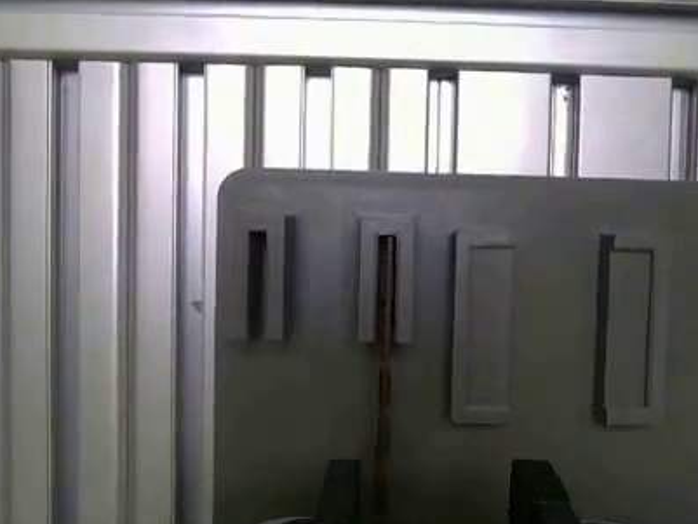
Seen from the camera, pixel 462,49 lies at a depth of 22 cm.
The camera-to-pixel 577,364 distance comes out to 21 cm.
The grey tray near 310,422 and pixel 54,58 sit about 14 cm from each other.
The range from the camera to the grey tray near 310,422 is 21 cm.
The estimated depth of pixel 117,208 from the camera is 22 cm.
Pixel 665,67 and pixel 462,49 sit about 7 cm from each other.
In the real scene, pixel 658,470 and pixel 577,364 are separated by 4 cm, point to point.
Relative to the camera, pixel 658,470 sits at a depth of 21 cm.
